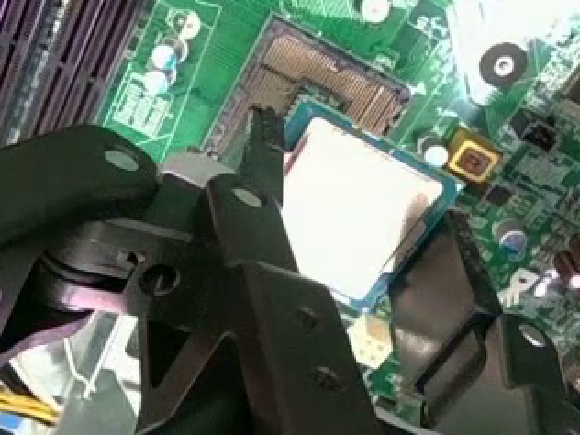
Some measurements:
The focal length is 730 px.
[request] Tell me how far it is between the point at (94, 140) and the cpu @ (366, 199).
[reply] 61 mm
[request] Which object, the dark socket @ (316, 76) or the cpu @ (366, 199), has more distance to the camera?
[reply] The dark socket
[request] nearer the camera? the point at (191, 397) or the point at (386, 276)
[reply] The point at (191, 397)
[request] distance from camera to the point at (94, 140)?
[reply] 108 mm
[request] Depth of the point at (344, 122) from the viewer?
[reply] 143 mm
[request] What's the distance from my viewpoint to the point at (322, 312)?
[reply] 89 mm
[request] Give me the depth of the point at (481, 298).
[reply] 130 mm
